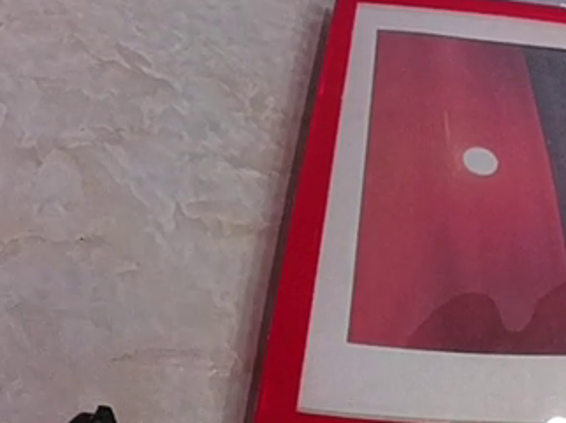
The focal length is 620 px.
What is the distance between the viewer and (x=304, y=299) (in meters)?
0.326

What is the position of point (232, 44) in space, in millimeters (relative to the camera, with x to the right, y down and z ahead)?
(-40, -127, 465)

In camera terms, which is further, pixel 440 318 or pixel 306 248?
pixel 306 248

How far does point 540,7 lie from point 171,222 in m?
0.385

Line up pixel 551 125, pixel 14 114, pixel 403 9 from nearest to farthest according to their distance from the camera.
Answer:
pixel 14 114 → pixel 551 125 → pixel 403 9

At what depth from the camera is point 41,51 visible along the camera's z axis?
0.355 meters

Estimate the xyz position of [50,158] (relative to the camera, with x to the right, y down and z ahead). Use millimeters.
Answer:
(-126, -26, 321)

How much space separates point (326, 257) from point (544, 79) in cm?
23.5

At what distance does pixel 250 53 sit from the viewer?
472 millimetres

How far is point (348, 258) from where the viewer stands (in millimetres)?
341

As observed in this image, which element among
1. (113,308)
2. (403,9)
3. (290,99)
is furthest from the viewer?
(403,9)

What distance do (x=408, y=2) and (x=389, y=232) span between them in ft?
0.829

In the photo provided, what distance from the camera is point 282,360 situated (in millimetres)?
303

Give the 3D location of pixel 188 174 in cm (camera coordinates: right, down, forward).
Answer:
(-5.6, -2.2, 37.0)

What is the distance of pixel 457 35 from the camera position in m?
0.476

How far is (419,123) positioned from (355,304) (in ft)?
0.490

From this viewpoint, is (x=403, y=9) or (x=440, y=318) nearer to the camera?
(x=440, y=318)

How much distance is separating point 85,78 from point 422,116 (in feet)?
0.736

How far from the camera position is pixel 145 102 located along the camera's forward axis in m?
0.382

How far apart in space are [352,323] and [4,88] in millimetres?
231

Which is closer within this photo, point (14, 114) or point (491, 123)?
point (14, 114)

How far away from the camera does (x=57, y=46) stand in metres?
0.365

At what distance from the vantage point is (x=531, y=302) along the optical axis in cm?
31.8
